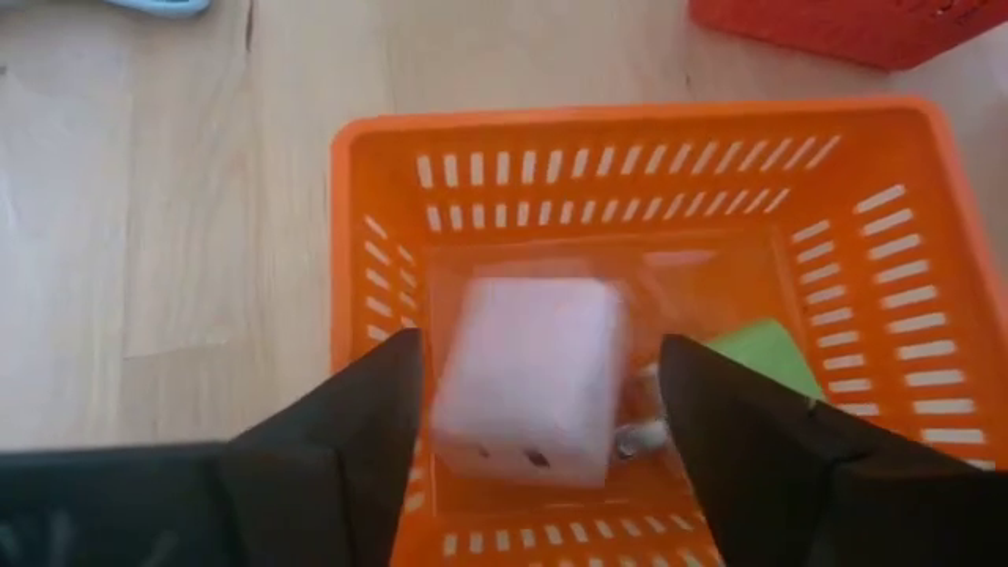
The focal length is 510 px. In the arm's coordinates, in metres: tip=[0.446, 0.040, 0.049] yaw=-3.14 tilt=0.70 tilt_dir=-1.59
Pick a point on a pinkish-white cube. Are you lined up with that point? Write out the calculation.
Pinkish-white cube: pixel (528, 378)
Going straight down, the gripper lands at: (545, 378)
Gap right in the picture: about -0.004 m
Gap up in the picture: about 0.000 m
Picture right, in the arm's axes = (cos(yaw), sin(yaw)) = (cos(-3.14), sin(-3.14)) = (-1.000, -0.002)
Picture up, in the arm's axes = (-sin(yaw), cos(yaw)) = (0.002, -1.000)
Move = gap right * picture right + gap up * picture up = -0.004 * (-1.000, -0.002) + 0.000 * (0.002, -1.000) = (0.004, 0.000) m
New position = tip + move = (0.446, 0.040) + (0.004, 0.000) = (0.450, 0.040) m
Distance to move = sqrt(0.004^2 + 0.000^2) = 0.004 m
Lined up (within 0.02 m)? 0.004 < 0.02, so yes
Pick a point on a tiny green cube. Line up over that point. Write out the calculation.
Tiny green cube: pixel (761, 355)
Going straight down, the gripper lands at: (545, 378)
Gap right in the picture: about 0.059 m
Gap up in the picture: about 0.008 m
Picture right, in the arm's axes = (cos(yaw), sin(yaw)) = (cos(-3.14), sin(-3.14)) = (-1.000, -0.002)
Picture up, in the arm's axes = (-sin(yaw), cos(yaw)) = (0.002, -1.000)
Move = gap right * picture right + gap up * picture up = 0.059 * (-1.000, -0.002) + 0.008 * (0.002, -1.000) = (-0.059, -0.008) m
New position = tip + move = (0.446, 0.040) + (-0.059, -0.008) = (0.387, 0.032) m
Distance to move = sqrt((-0.059)^2 + (-0.008)^2) = 0.060 m
Lined up before the move (within 0.02 m)? 0.060 >= 0.02, so no
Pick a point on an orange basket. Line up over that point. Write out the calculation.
Orange basket: pixel (632, 128)
Going straight down, the gripper lands at: (545, 378)
Gap right in the picture: about 0.022 m
Gap up in the picture: about 0.061 m
Picture right, in the arm's axes = (cos(yaw), sin(yaw)) = (cos(-3.14), sin(-3.14)) = (-1.000, -0.002)
Picture up, in the arm's axes = (-sin(yaw), cos(yaw)) = (0.002, -1.000)
Move = gap right * picture right + gap up * picture up = 0.022 * (-1.000, -0.002) + 0.061 * (0.002, -1.000) = (-0.022, -0.061) m
New position = tip + move = (0.446, 0.040) + (-0.022, -0.061) = (0.424, -0.021) m
Distance to move = sqrt((-0.022)^2 + (-0.061)^2) = 0.065 m
Lined up before the move (within 0.02 m)? 0.065 >= 0.02, so no
